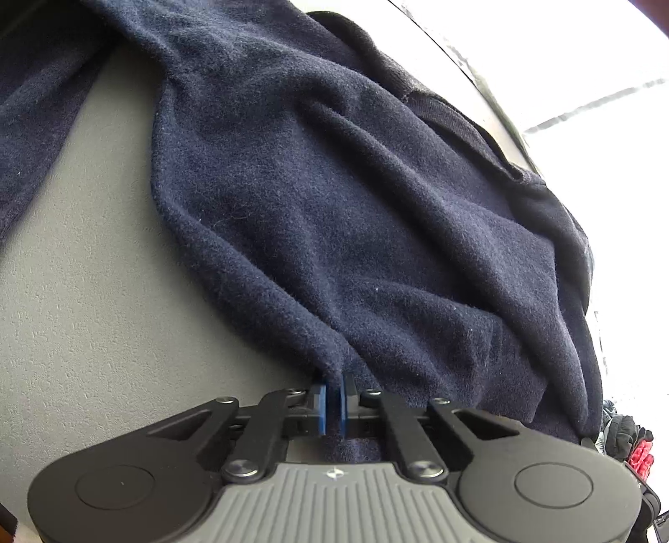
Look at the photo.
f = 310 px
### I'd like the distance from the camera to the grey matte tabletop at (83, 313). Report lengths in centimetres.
12 cm

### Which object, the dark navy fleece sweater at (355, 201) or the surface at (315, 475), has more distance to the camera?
The dark navy fleece sweater at (355, 201)

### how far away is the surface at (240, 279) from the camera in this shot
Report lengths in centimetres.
13 cm

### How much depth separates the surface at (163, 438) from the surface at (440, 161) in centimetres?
18 cm

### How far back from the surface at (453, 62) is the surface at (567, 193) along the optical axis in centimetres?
7 cm

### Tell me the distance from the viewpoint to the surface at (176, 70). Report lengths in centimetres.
13 cm

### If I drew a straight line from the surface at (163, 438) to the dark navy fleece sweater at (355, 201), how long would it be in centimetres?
16 cm

